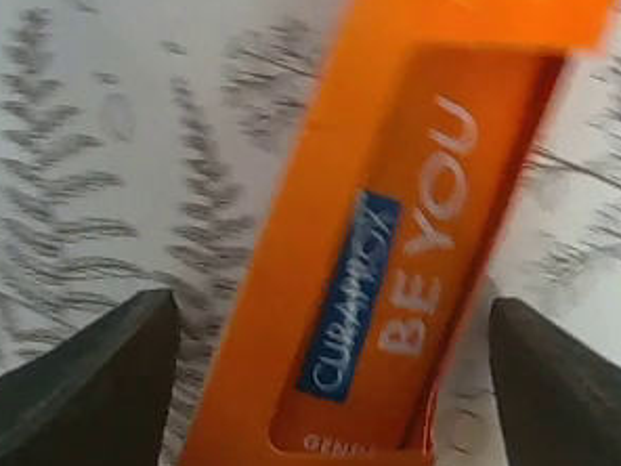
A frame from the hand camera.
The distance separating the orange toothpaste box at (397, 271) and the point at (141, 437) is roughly 4.8 centimeters.
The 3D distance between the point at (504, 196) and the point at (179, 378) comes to 7.0 centimeters.
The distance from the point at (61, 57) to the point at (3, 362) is 5.8 centimeters.
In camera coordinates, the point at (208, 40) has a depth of 14.7 centimeters.
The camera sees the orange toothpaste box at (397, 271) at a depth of 12.2 centimeters.
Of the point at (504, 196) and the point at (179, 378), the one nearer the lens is the point at (504, 196).
